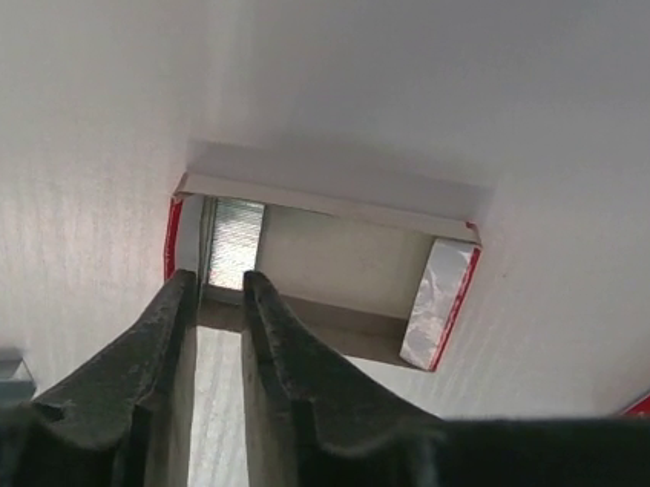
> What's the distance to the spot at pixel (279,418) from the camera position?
7.2 cm.
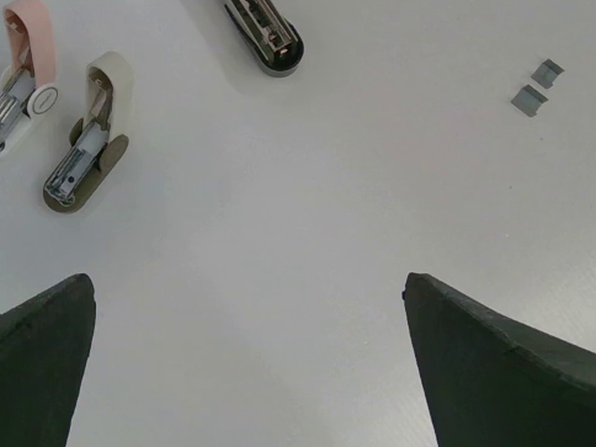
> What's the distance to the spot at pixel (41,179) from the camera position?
33.7 cm.
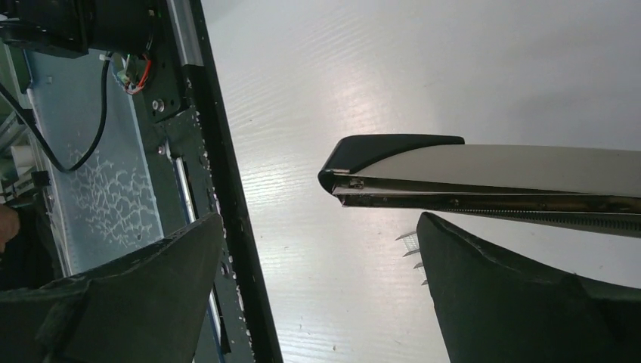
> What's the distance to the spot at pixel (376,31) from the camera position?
21.4 cm.
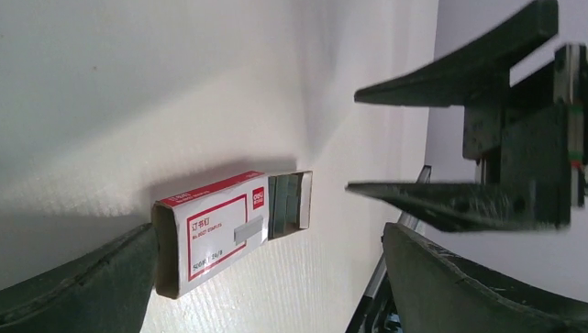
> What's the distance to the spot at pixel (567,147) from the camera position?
18.8 cm.
